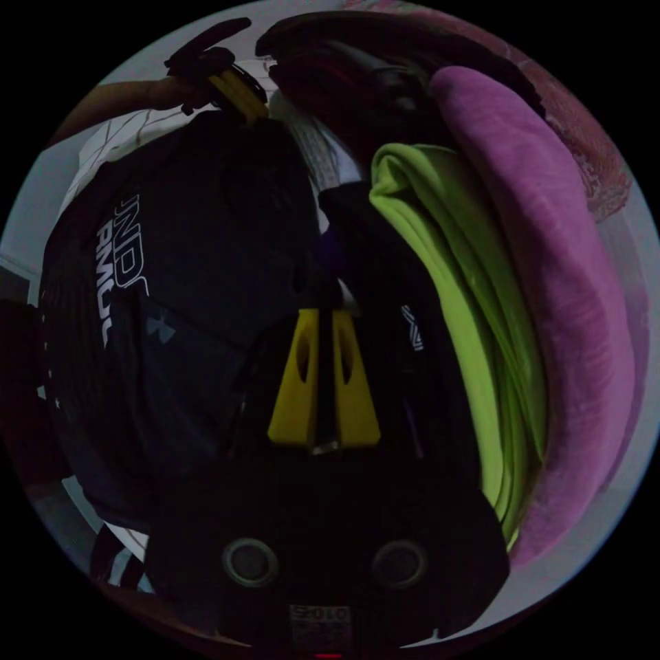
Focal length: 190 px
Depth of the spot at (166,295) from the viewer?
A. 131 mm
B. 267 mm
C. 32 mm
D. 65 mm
B

